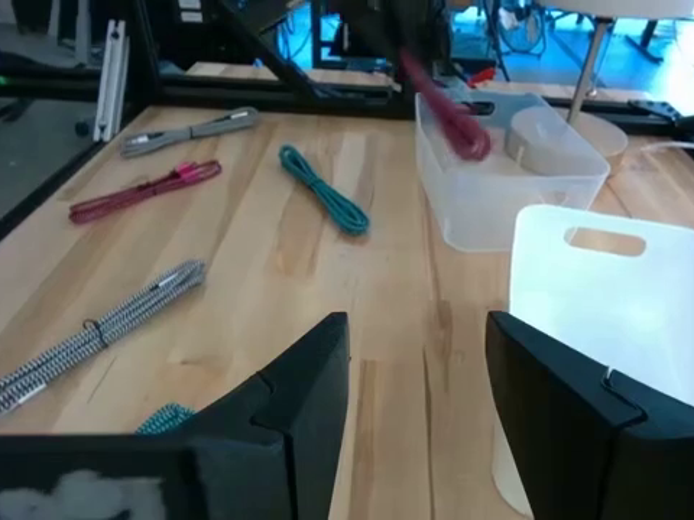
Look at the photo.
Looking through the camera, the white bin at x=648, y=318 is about 0.344 m away.
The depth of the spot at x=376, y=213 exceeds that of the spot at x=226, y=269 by 0.067 m.
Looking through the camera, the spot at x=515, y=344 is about 0.086 m away.
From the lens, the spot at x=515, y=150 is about 0.518 m away.
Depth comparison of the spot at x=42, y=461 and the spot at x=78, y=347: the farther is the spot at x=78, y=347.
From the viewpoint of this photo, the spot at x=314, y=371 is 0.075 m away.
